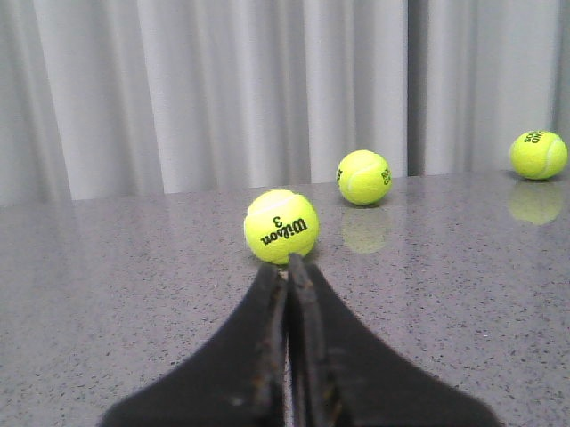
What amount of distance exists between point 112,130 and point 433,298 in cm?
53.6

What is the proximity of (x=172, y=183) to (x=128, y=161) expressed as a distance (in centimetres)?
8.2

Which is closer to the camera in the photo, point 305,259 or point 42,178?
point 305,259

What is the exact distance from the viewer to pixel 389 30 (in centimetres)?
61.6

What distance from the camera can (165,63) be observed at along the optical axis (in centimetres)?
62.6

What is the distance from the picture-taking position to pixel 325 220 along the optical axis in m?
0.51

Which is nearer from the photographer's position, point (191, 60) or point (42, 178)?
point (191, 60)

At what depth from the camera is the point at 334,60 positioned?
63.0cm

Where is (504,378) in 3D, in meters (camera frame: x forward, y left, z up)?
(0.242, -0.120, -0.102)

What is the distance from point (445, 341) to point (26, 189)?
0.66 meters

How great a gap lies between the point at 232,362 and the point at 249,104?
1.945 ft

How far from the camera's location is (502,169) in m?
0.67

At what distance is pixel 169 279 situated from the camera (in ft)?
1.29

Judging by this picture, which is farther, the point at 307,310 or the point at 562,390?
the point at 562,390

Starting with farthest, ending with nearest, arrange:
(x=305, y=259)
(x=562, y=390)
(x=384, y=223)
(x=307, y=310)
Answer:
(x=384, y=223)
(x=305, y=259)
(x=562, y=390)
(x=307, y=310)

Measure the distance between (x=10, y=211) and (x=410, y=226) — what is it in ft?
1.89

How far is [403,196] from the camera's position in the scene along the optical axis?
1.889 ft

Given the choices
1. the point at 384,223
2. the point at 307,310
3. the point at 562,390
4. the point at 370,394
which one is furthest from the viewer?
the point at 384,223

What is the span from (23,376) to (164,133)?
0.43 meters

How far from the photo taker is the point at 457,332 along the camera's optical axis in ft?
0.94

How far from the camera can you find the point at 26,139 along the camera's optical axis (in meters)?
0.68

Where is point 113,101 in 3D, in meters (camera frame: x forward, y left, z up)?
(0.658, 0.258, 0.138)

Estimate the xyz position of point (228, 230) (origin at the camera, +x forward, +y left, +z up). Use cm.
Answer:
(50.1, 6.6, -4.3)
